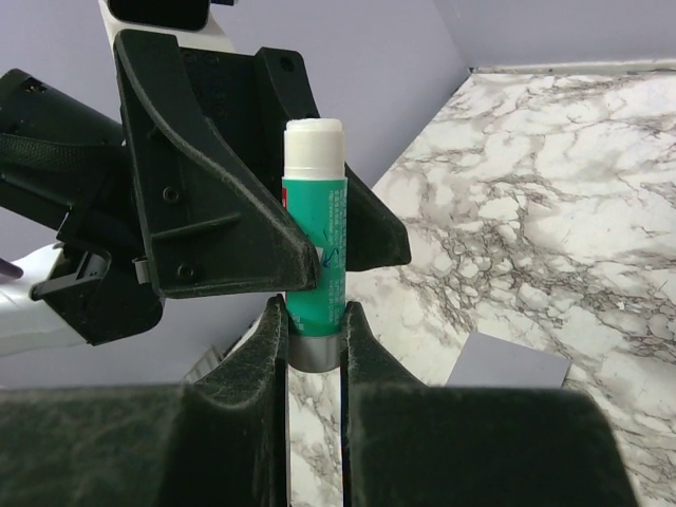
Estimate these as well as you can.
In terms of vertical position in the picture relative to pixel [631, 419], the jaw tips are further up.
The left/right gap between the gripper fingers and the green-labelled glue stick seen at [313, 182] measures 0.2 cm to the left.
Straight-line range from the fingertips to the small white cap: 6.3 cm.
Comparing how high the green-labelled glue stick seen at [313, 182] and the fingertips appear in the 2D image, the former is higher.
